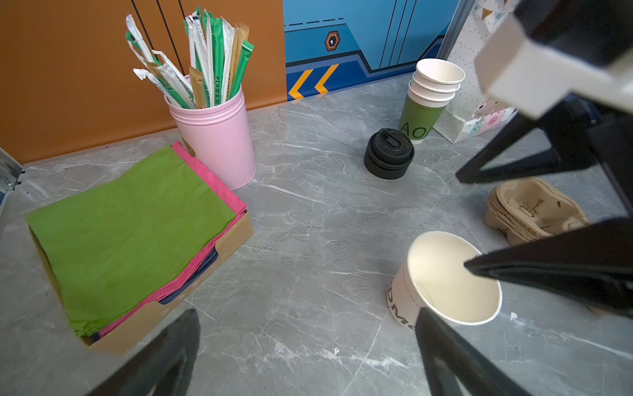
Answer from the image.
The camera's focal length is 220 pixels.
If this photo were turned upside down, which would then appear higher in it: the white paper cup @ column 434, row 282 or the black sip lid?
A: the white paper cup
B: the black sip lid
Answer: A
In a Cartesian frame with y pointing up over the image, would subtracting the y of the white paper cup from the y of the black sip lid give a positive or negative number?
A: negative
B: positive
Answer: B
